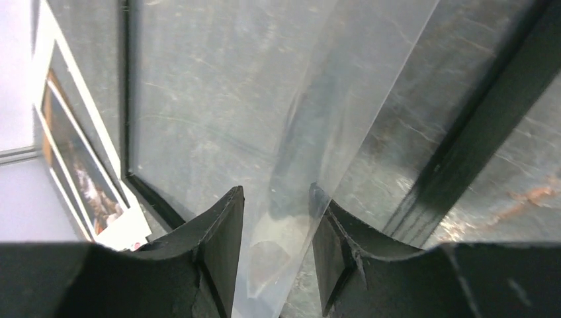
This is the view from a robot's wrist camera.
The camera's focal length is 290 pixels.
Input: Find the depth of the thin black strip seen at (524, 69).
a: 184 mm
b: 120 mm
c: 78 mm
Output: b
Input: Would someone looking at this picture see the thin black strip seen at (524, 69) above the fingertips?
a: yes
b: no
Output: a
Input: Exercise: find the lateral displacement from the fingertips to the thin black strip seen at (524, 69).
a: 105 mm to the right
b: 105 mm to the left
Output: a
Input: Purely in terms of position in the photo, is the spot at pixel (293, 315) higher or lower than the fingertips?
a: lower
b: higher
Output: a
